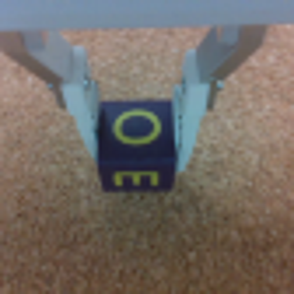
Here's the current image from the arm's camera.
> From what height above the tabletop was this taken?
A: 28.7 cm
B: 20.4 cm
B
